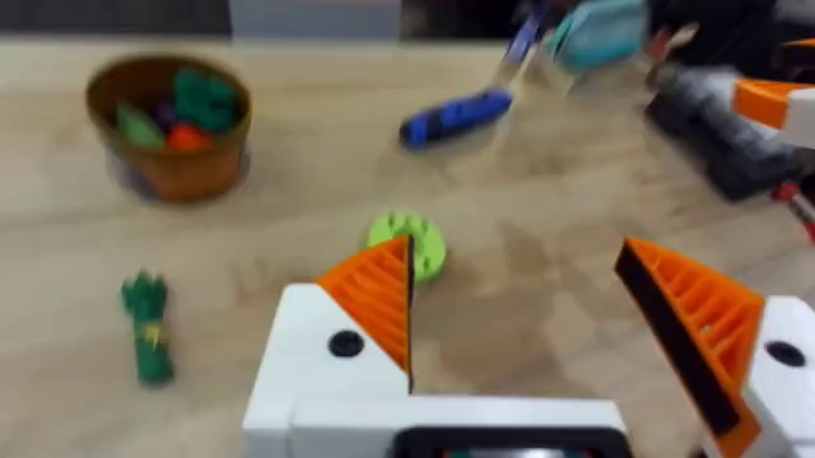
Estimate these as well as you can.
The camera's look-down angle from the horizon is 50°.
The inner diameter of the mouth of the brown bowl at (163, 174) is 5.1 inches.
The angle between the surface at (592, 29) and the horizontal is 66°.
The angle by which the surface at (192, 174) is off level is 81°.
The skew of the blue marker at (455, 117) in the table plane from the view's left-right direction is 36°.
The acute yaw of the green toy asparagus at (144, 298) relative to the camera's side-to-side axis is 63°.
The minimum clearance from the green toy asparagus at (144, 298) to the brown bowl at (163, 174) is 3.3 inches.
